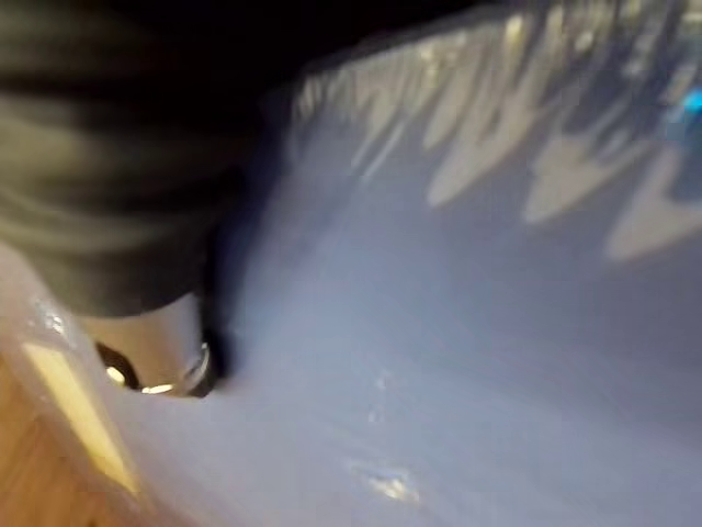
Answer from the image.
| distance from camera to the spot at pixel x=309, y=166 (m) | 0.07 |
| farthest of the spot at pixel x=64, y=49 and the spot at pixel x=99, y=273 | spot at pixel x=99, y=273 |
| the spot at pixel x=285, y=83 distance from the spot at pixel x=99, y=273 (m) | 0.05 |
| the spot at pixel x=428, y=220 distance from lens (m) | 0.06 |
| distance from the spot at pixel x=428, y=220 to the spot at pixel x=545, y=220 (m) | 0.02 |
